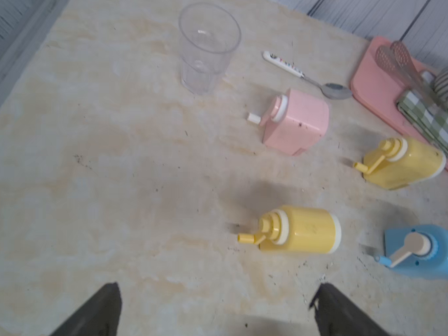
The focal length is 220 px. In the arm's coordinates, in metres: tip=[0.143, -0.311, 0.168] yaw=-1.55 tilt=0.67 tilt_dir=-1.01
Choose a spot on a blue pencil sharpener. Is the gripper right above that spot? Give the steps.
Blue pencil sharpener: at (428, 252)
Going straight down, the gripper lands at: (109, 182)
Error right in the image ≈ 0.305 m
Error up in the image ≈ -0.077 m
Image right, in the arm's axes = (cos(yaw), sin(yaw)) = (cos(-1.55), sin(-1.55)) = (0.021, -1.000)
Image up, in the arm's axes = (-sin(yaw), cos(yaw)) = (1.000, 0.021)
Move = error right · image right + error up · image up = 0.305 · (0.021, -1.000) + (-0.077) · (1.000, 0.021) = (-0.071, -0.307) m
Target = tip + move = (0.143, -0.311) + (-0.071, -0.307) = (0.072, -0.618) m
Distance to move = √((-0.071)² + (-0.307)²) = 0.315 m
Lined up (within 0.02 m)? 0.315 ≥ 0.02, so no
